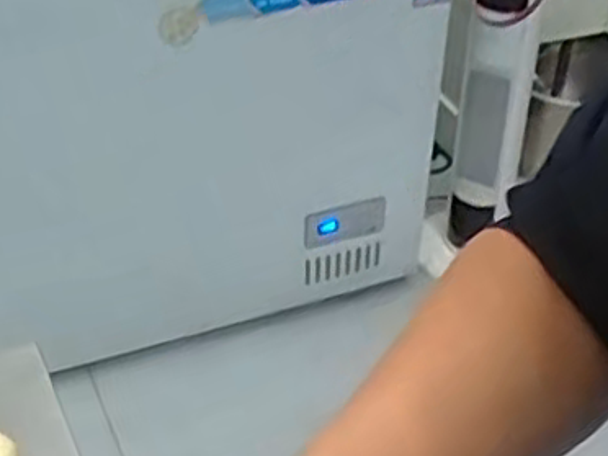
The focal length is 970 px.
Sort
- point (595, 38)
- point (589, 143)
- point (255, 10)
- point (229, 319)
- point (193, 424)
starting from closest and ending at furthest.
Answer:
point (589, 143) → point (255, 10) → point (193, 424) → point (229, 319) → point (595, 38)

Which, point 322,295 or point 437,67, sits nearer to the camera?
point 437,67

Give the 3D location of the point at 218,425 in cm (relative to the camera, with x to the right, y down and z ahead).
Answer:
(-15.1, 34.9, 168.6)

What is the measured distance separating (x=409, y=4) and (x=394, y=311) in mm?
616

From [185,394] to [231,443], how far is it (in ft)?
0.407

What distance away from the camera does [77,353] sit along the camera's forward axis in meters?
1.841

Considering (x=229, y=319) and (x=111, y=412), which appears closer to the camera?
(x=111, y=412)

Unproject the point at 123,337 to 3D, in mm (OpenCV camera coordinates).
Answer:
(-350, 213, 1856)

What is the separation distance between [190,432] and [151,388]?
0.112 m

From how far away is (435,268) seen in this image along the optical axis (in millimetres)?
2040

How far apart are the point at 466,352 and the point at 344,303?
153.4cm

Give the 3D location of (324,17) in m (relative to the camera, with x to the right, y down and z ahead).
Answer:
(0.032, -0.337, 1.566)

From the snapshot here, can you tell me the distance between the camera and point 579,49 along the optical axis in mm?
2114

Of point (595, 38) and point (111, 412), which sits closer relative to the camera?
point (111, 412)

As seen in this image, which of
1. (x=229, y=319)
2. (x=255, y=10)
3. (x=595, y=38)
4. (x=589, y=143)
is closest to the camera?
(x=589, y=143)

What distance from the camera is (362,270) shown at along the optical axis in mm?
1923

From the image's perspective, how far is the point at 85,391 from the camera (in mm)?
1670

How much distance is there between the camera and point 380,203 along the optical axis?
6.039 feet

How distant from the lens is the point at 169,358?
5.933 ft

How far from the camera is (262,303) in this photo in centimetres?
190.1

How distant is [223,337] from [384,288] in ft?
1.118

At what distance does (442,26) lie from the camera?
5.442 ft

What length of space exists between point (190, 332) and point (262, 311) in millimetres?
149
